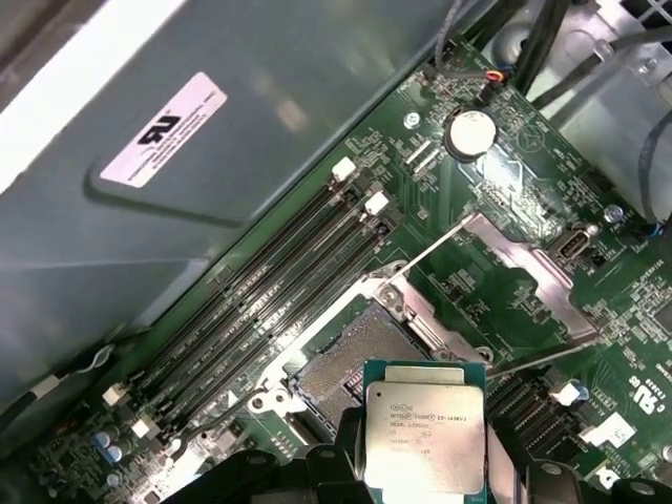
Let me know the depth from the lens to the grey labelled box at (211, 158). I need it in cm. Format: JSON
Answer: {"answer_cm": 11}
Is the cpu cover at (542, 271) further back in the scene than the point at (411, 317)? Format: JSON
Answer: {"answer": false}
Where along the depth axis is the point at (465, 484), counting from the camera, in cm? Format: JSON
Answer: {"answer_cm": 14}
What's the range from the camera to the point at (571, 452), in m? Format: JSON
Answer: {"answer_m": 0.17}
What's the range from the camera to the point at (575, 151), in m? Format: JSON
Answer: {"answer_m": 0.19}
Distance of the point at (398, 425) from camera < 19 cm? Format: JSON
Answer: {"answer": true}
